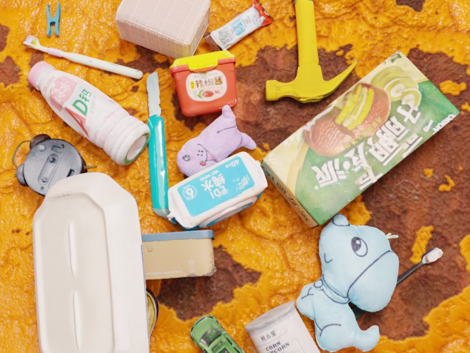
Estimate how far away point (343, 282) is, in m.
0.664
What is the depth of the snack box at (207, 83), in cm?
75.6
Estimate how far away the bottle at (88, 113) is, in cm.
77.3
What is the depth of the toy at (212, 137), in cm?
74.5
